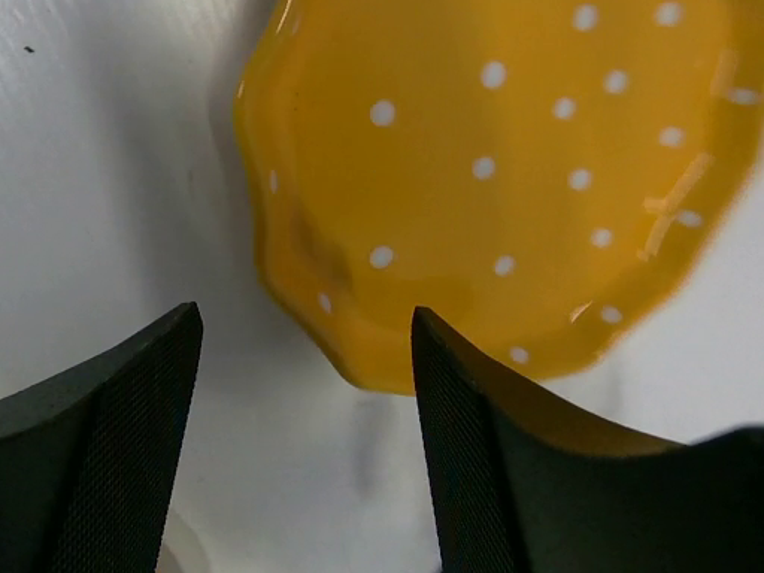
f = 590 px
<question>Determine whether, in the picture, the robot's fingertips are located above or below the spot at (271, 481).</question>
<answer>The robot's fingertips appear above the spot at (271, 481) in the picture.</answer>
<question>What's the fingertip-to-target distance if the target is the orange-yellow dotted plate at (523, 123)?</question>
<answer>Around 102 mm to the orange-yellow dotted plate at (523, 123).</answer>
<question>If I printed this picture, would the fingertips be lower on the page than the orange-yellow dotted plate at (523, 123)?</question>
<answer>Yes.</answer>
